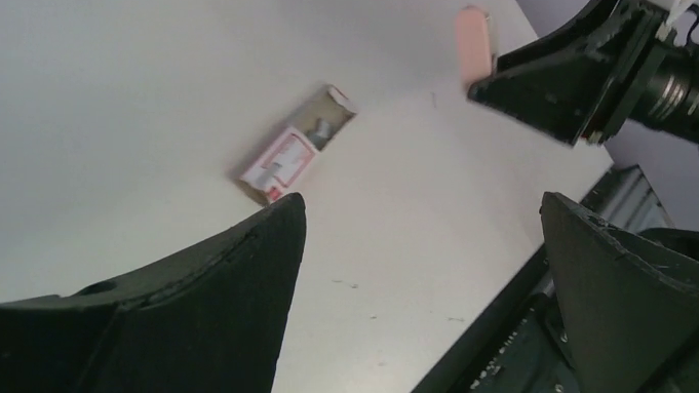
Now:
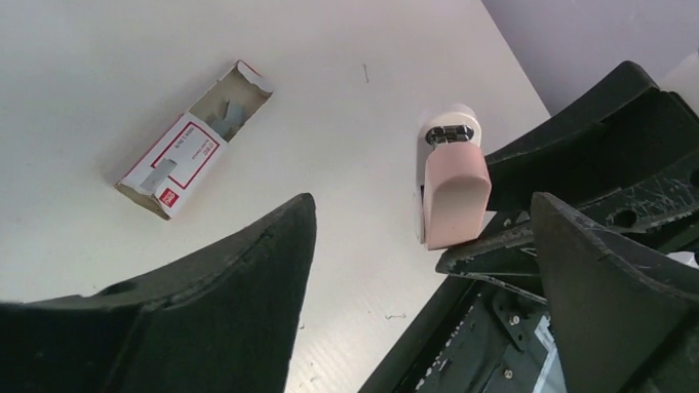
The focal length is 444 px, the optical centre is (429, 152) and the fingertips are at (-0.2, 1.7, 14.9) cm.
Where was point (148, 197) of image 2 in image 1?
[259, 192]
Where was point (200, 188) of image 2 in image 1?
[299, 187]
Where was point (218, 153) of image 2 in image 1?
[312, 160]
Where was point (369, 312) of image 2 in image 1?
[430, 312]
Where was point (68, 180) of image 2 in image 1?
[201, 174]
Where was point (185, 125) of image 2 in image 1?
[288, 135]
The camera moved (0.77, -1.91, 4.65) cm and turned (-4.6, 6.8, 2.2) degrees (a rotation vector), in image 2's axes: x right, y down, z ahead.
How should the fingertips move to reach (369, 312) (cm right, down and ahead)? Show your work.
Same point in image 1: (430, 312)
Lens distortion: small
Without the rotation = (430, 312) rotated by (4.6, -6.8, -2.2) degrees = (383, 274)
Parallax in y = 274 - 312 = -38 px
Pixels from centre = 274 - 152 = 122 px
Depth = (focal length * move down - pixels from centre * move ahead) / parallax = (444 * (-1.91) - 122 * 4.65) / (-38) = (-848.04 - 567.3) / (-38) = -1415.34 / (-38) = 37.2 cm
Right of the camera = (x - centre x) * depth / focal length = (369 - 429) * 37.2 / 444 = -5.0 cm
Down from the camera = (y - centre y) * depth / focal length = (312 - 152) * 37.2 / 444 = 13.4 cm
Offset = (right, down, depth) - fingertips = (-5.0, 13.4, 37.2) - (-0.2, 1.7, 14.9) = (-4.8, 11.7, 22.3) cm
Would closing now pinch that exact spot? no
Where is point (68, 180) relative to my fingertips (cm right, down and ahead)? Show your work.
Same point in image 1: (201, 174)
Lens distortion: small
Without the rotation = (201, 174) rotated by (4.6, -6.8, -2.2) degrees = (131, 149)
Parallax in x = 131 - 68 = 63 px
Pixels from centre = 131 - 429 = -298 px
Depth = (focal length * move right - pixels from centre * move ahead) / parallax = (444 * 0.77 - (-298) * 4.65) / 63 = (341.88 - (-1385.7)) / 63 = 1727.58 / 63 = 27.4 cm
Right of the camera ≈ -22.6 cm
Down from the camera ≈ 1.7 cm
Offset = (right, down, depth) - fingertips = (-22.6, 1.7, 27.4) - (-0.2, 1.7, 14.9) = (-22.4, 0.0, 12.5) cm
Would closing now pinch that exact spot? no
